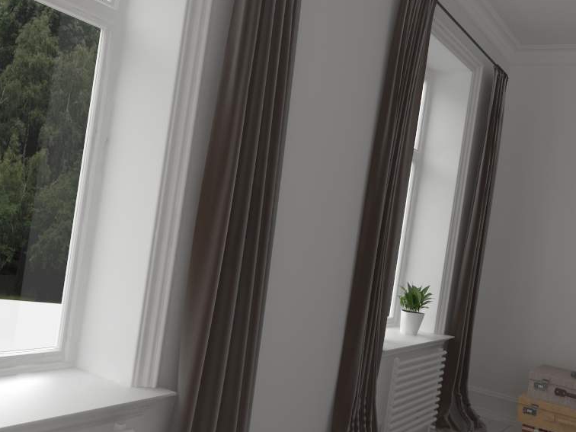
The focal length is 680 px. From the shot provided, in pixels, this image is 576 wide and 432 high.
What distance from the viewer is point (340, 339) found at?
3580mm

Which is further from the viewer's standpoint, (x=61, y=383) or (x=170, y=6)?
(x=170, y=6)

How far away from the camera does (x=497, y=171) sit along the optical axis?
224 inches

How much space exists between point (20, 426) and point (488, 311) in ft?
14.9

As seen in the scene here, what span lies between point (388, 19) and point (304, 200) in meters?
1.20

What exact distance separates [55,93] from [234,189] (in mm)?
697

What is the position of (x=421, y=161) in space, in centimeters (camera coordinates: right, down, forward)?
(100, -41, 516)

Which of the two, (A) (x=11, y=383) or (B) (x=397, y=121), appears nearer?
(A) (x=11, y=383)

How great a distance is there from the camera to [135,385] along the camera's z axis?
229cm

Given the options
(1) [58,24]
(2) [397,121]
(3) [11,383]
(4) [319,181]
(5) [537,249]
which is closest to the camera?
(3) [11,383]

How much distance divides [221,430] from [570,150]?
4.06 meters

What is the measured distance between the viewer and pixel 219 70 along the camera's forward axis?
2.45m

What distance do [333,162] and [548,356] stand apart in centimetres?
308

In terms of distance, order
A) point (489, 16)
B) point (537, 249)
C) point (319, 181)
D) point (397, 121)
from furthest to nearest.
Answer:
point (537, 249)
point (489, 16)
point (397, 121)
point (319, 181)

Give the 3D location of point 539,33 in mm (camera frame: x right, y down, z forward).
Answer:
(1899, -1385, 5248)

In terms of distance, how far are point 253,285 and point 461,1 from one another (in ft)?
9.44

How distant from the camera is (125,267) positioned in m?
2.34

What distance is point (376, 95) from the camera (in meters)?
3.60

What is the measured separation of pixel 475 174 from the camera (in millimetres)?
5278

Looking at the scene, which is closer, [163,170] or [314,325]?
[163,170]

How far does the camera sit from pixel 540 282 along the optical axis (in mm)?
5443

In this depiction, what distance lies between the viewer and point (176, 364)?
2.43 m

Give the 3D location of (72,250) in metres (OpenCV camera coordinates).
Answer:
(-0.78, 0.12, 2.40)
